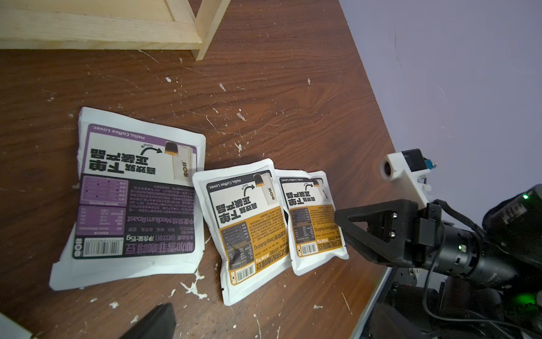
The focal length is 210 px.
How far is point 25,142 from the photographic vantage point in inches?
5.45

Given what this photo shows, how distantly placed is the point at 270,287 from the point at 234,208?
98 mm

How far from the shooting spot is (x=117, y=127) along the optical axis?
0.542ft

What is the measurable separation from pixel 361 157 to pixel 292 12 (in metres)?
0.263

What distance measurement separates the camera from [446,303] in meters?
0.276

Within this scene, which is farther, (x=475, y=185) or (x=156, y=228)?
(x=475, y=185)

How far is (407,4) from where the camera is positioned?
0.447m

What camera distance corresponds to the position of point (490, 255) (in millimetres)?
204

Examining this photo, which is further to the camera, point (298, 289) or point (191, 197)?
point (298, 289)

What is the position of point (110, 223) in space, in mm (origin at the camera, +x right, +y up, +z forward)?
(-113, -36, 143)

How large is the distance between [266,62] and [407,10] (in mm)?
357

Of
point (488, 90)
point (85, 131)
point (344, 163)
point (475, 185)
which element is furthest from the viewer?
point (475, 185)

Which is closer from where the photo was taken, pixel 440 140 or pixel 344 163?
pixel 344 163

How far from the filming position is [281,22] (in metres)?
0.339

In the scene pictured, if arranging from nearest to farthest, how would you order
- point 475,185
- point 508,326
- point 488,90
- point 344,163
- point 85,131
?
point 85,131 < point 508,326 < point 344,163 < point 488,90 < point 475,185

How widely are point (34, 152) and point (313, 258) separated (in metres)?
0.256

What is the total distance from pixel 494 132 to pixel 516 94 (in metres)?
0.066

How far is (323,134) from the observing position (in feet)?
1.128

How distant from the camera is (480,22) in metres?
0.394

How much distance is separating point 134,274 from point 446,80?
594mm

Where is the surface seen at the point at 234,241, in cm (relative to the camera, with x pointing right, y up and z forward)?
(-3.4, -6.4, 19.0)

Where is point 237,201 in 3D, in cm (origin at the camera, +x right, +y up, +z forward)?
(-3.2, -3.0, 20.1)

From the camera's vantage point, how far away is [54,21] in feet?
0.475
